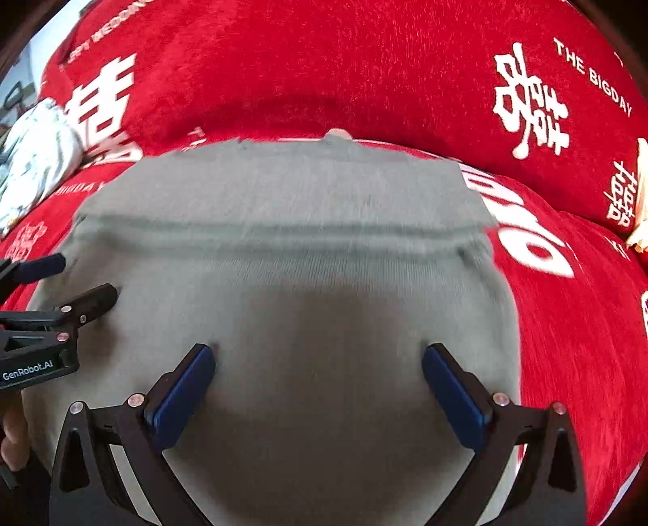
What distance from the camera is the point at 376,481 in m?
0.076

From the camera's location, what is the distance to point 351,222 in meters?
0.159

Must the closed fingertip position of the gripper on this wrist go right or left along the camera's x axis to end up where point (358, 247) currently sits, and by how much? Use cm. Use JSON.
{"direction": "right", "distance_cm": 2.4}

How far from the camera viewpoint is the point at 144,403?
6.1 centimetres

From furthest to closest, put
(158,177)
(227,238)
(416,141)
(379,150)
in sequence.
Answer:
(416,141) > (379,150) > (158,177) > (227,238)

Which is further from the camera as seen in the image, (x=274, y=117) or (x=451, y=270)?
(x=274, y=117)

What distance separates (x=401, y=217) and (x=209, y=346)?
0.145m

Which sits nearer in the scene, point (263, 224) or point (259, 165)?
point (263, 224)

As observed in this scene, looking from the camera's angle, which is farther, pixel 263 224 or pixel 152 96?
pixel 152 96

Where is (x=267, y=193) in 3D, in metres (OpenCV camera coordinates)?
(-0.043, -0.070, 0.199)

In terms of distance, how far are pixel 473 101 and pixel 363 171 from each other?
0.220 m

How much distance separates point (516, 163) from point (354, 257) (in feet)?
1.175

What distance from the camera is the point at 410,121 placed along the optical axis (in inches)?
11.01

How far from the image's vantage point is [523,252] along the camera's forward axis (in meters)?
0.170

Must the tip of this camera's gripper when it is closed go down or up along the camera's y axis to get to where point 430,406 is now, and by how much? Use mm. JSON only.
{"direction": "down", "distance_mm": 23}

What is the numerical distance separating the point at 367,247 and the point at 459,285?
0.063 metres

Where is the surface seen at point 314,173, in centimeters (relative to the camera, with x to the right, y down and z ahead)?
(-0.4, -9.7, 22.2)

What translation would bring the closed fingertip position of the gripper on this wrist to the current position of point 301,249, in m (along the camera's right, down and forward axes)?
(-0.012, -0.053, 0.026)

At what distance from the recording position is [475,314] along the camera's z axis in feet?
0.397

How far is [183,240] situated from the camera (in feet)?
0.535

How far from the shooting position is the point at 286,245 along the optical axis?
15.7cm

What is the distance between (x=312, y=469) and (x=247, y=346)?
6.5 centimetres

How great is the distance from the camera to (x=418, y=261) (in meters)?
0.148

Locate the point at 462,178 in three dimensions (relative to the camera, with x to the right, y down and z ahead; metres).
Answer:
(0.150, -0.101, 0.212)

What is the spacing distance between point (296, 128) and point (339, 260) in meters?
0.289

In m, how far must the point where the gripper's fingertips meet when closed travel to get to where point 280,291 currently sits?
0.036

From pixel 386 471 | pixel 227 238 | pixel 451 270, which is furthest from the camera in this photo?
pixel 227 238
